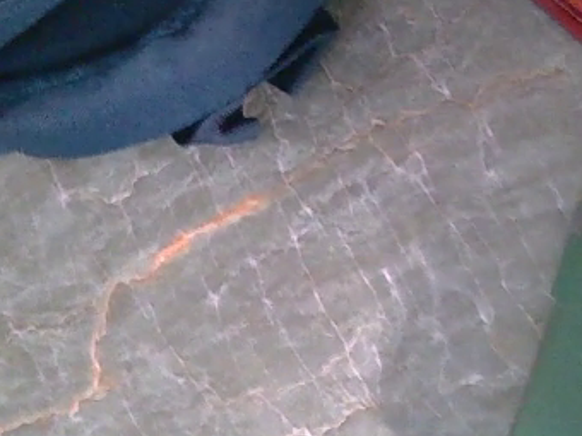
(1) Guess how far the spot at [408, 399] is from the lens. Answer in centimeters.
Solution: It's 22.1cm away.
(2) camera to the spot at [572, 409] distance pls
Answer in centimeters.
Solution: Looks like 17.8cm.
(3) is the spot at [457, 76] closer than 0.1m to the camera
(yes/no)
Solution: no
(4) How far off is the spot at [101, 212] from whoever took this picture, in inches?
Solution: About 10.9in.
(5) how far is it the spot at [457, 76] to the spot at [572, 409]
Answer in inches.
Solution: Roughly 4.4in.
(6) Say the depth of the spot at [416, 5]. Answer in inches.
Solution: 8.8in from the camera.
